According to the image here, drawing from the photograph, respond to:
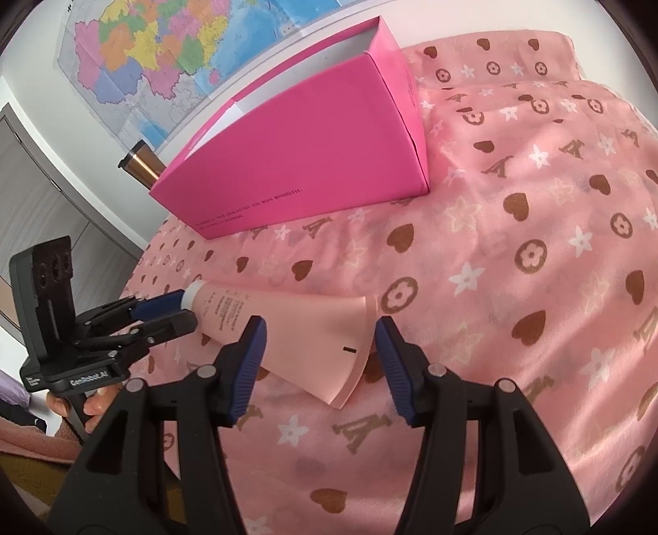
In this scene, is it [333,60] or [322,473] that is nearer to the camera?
[322,473]

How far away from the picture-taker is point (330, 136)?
0.472 ft

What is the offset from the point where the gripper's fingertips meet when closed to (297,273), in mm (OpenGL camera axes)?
(-17, 25, -60)

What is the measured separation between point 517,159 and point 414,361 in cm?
15.6

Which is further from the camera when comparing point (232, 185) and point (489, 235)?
point (232, 185)

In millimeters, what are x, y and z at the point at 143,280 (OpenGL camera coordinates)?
(-337, -43, -399)

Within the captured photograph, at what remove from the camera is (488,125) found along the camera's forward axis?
0.16 m

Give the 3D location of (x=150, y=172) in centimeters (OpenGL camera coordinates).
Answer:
(-38.5, 19.6, -46.0)

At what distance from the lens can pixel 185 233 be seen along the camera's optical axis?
0.39 meters

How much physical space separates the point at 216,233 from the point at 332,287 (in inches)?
7.88

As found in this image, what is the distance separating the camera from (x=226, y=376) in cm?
7.3

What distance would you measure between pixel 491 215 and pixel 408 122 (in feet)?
0.25

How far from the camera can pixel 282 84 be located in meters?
0.33

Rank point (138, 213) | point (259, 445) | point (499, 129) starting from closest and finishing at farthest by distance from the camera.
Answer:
point (259, 445)
point (499, 129)
point (138, 213)

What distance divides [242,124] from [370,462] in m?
0.21

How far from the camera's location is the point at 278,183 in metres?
0.19

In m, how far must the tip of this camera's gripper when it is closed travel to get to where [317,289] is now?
0.04

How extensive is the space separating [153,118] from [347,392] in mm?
724

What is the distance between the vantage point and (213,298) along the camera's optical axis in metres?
0.17

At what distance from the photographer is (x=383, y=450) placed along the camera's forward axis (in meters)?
0.09

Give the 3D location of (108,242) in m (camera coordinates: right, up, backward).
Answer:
(-1.228, 0.091, -1.096)

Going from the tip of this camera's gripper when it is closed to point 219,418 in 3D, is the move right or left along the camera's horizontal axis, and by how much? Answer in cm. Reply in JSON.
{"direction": "left", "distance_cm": 3.2}

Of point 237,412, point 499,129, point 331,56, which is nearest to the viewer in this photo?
point 237,412

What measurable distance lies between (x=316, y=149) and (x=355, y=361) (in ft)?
0.42

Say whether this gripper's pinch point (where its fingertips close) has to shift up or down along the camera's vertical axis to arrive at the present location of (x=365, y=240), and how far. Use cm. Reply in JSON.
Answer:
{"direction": "up", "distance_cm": 4.8}

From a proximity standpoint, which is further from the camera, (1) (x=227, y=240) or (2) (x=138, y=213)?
(2) (x=138, y=213)

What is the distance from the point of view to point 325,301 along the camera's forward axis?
13.5 cm
